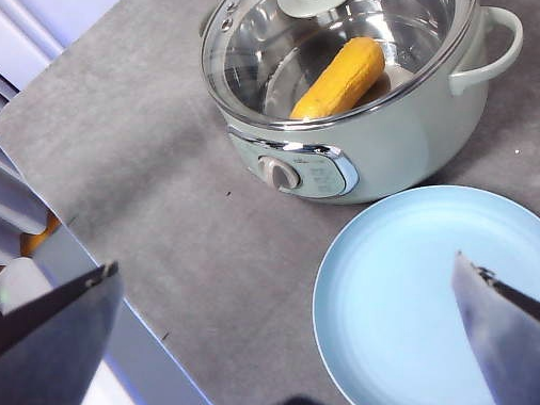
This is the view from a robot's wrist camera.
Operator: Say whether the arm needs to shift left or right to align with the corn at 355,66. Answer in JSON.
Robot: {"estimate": "right"}
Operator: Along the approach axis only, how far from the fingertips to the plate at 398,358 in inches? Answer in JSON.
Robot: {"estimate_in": 7.1}
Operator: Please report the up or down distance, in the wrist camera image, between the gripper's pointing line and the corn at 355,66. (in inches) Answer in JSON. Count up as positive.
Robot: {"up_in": 0.5}
